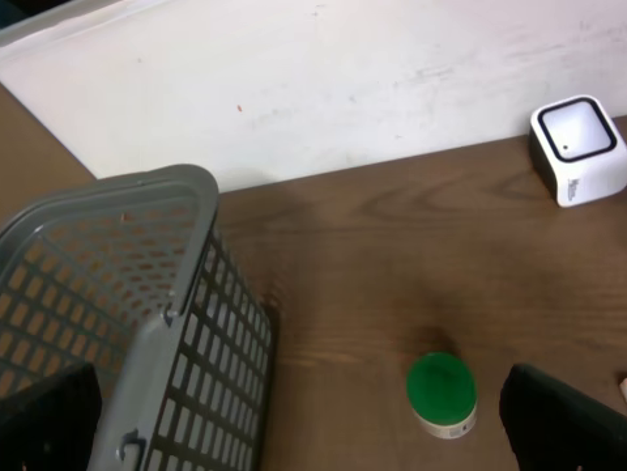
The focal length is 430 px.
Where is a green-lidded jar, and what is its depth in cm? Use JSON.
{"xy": [440, 380], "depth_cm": 41.6}
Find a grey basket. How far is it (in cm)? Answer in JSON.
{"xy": [103, 283], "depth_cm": 57.8}
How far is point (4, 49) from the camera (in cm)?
63.2
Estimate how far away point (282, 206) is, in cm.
74.8
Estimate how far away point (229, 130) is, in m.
0.709
